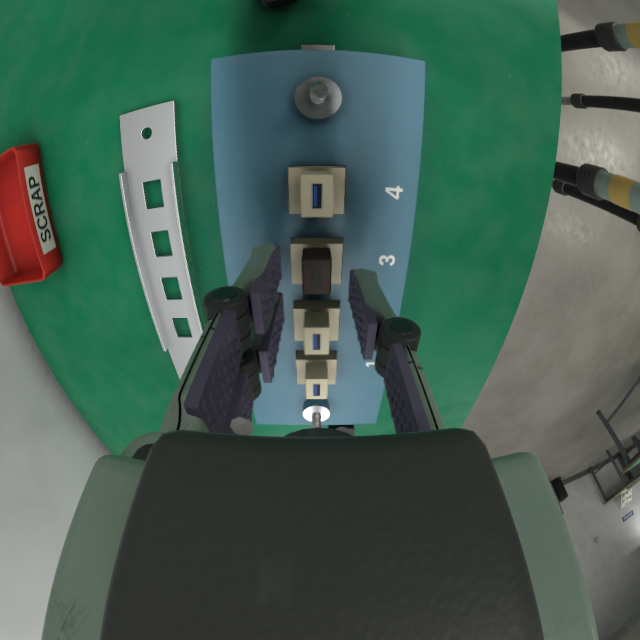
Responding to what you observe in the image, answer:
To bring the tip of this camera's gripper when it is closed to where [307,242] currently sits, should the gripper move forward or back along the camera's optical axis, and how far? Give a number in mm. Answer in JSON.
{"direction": "forward", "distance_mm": 33}

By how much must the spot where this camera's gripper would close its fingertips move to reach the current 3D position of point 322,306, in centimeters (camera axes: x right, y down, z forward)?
(0.4, -0.1, 5.8)

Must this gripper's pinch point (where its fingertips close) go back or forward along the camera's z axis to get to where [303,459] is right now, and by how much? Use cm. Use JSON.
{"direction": "back", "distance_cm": 11.2}

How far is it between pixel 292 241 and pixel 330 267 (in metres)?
0.032

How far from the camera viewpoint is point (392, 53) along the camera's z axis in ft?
0.470

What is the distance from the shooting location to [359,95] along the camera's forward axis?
0.124 m

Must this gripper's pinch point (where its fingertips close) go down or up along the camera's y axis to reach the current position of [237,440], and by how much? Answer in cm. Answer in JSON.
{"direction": "down", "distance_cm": 1.8}

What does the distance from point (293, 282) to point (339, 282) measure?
2.8 cm

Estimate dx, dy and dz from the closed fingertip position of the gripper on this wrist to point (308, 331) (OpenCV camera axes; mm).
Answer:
(-5, 15, 43)

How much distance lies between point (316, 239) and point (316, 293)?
3.5 centimetres

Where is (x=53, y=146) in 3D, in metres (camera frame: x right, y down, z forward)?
(-0.251, -0.164, 0.156)

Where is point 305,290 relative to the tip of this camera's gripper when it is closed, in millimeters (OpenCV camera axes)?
(-6, -8, 28)

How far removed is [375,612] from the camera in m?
0.011

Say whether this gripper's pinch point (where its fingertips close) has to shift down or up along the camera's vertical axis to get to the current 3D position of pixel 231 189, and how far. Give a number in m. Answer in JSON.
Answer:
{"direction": "up", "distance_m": 0.068}

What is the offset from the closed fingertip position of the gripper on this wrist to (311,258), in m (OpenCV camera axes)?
(-0.003, -0.024, 0.018)

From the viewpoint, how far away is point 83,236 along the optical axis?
0.694 ft

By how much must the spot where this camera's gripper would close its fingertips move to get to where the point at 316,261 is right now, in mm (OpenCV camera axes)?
(0, -23, 18)

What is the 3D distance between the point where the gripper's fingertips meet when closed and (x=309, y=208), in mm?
47

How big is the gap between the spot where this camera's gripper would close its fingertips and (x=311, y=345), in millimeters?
55

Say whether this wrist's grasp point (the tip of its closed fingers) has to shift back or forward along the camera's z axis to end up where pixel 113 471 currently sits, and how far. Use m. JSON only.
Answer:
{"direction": "back", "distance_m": 0.097}
